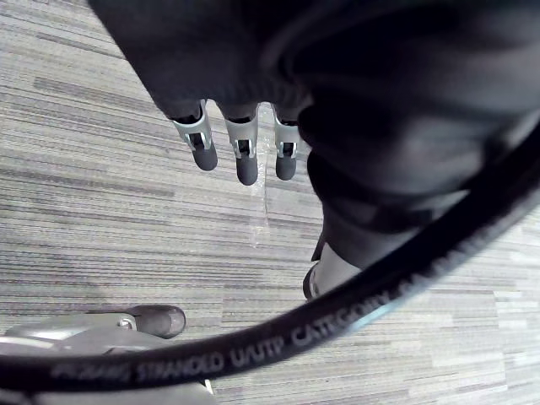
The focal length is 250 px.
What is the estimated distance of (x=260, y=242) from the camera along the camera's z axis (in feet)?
1.952

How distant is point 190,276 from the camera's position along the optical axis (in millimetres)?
536

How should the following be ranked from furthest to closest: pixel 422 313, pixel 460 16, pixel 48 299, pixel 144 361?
pixel 422 313 > pixel 48 299 > pixel 144 361 > pixel 460 16

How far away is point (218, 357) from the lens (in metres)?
0.062

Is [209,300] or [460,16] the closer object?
[460,16]

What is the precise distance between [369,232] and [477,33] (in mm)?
54

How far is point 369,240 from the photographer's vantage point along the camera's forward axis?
0.280 feet

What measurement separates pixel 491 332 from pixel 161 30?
3.724ft

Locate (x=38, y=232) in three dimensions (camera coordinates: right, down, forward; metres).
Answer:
(-0.434, 0.037, 0.463)

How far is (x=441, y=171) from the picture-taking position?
0.060m

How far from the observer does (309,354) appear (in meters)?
0.593

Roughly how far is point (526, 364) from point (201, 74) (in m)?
1.312

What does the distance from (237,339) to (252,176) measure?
0.149m

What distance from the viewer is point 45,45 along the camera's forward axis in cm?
51.2

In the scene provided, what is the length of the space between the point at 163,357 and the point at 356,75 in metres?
0.080

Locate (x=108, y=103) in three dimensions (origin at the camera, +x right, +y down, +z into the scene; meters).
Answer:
(-0.353, -0.227, 0.534)

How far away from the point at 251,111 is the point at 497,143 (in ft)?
0.341

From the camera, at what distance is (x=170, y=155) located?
0.563 metres

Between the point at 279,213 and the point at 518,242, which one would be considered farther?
the point at 518,242

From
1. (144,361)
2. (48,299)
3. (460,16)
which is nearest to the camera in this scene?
(460,16)

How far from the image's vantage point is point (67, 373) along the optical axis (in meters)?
0.064

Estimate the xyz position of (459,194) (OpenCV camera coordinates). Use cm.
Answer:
(4.4, -0.4, 6.2)

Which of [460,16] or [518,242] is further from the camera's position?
[518,242]
